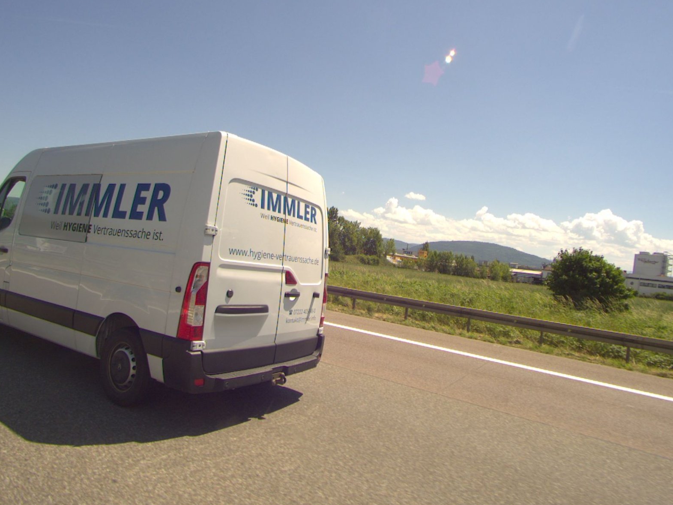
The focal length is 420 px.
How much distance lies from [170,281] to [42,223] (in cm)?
251

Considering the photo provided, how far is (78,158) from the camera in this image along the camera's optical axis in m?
4.61

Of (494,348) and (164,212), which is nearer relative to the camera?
(164,212)

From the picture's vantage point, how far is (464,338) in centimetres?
1181

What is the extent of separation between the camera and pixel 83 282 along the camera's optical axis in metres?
4.09

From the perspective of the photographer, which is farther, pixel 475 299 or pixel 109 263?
pixel 475 299

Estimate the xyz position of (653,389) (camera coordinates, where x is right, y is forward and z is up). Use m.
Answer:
(5.96, 7.91, -2.49)

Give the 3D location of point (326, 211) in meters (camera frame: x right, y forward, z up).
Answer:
(-0.08, 3.27, 0.30)

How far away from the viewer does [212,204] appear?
11.1 feet

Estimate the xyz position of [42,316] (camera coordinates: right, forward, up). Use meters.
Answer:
(-3.08, 4.40, -0.64)

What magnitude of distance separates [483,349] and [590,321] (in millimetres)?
5863

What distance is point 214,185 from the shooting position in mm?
3413

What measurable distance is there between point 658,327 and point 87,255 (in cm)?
1539

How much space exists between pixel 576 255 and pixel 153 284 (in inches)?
648

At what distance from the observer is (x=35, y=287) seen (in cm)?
457

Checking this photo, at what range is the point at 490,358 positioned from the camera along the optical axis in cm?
907

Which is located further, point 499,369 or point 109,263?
point 499,369

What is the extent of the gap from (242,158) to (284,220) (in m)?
0.69

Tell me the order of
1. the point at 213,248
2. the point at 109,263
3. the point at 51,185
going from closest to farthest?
1. the point at 213,248
2. the point at 109,263
3. the point at 51,185

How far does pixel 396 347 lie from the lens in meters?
8.83

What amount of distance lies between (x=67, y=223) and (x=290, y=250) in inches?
112

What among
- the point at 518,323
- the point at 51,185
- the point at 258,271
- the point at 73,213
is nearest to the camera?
the point at 258,271

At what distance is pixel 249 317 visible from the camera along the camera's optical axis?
3.00 m
